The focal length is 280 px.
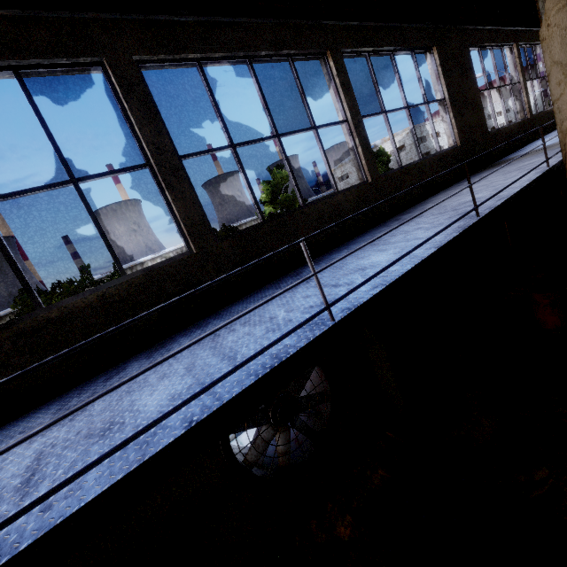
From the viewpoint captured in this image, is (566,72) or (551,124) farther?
(551,124)

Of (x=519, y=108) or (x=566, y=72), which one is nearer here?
(x=566, y=72)

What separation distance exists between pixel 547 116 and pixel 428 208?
1453cm

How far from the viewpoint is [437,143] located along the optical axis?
758 centimetres

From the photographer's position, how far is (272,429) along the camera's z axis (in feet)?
15.1

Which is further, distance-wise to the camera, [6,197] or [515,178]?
[515,178]

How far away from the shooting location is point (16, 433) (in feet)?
8.50

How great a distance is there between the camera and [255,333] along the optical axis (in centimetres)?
260

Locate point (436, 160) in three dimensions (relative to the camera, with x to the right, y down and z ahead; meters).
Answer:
(3.98, -3.19, 7.38)

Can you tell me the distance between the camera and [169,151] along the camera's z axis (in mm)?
3938

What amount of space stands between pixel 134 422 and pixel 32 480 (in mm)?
596

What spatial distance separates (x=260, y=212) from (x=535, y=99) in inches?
547

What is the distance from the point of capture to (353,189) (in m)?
5.77

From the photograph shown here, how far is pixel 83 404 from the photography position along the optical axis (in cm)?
133

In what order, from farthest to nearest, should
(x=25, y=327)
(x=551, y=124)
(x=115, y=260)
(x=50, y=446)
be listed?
(x=551, y=124) > (x=115, y=260) > (x=25, y=327) > (x=50, y=446)

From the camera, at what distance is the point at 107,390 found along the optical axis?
139cm

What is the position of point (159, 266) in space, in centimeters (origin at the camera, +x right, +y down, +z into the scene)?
(-170, -24, 388)

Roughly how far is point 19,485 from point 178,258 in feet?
9.18

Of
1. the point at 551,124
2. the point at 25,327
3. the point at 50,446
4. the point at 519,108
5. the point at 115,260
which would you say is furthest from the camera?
the point at 551,124

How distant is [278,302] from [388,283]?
4.28 feet

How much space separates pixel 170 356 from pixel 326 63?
6.46 metres

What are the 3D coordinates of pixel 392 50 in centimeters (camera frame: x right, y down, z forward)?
(259, -550, 670)

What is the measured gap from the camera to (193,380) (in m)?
2.15
